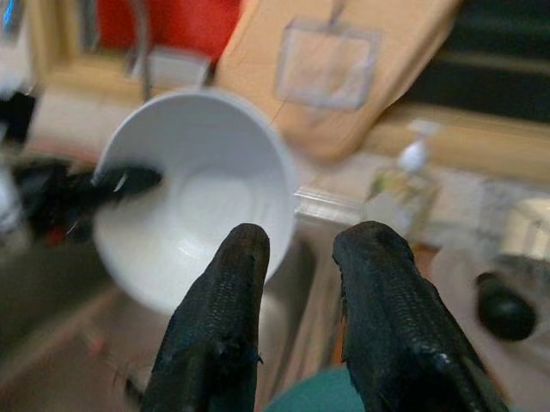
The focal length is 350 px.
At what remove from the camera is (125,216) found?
302 millimetres

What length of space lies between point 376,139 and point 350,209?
0.116 metres

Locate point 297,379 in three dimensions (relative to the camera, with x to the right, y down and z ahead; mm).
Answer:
(19, 137, 263)

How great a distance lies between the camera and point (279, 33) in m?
0.522

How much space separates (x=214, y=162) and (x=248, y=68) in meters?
0.297

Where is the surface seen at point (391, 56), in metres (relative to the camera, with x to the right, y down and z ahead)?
(0.167, -0.205, 0.484)

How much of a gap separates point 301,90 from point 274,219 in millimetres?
272

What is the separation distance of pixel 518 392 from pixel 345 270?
275mm

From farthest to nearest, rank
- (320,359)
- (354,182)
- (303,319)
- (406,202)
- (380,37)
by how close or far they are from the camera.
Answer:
(354,182) > (380,37) > (406,202) > (303,319) > (320,359)

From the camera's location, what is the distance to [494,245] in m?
0.468

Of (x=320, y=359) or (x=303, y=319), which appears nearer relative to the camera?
(x=320, y=359)

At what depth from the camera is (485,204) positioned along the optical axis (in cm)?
50.0

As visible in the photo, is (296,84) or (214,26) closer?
(296,84)

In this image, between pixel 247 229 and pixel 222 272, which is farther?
pixel 247 229

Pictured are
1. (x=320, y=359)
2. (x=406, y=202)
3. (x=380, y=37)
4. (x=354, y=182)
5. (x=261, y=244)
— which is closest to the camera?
(x=261, y=244)

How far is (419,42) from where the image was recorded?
477mm

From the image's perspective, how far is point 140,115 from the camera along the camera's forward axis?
0.277m

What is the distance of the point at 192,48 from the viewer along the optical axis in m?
0.614

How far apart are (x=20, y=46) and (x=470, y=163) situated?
81.9 centimetres

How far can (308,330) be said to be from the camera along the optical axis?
1.042ft

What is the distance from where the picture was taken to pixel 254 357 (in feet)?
0.204

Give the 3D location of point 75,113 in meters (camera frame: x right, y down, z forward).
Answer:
(-0.394, -0.175, 0.688)

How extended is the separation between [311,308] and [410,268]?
28.9 cm
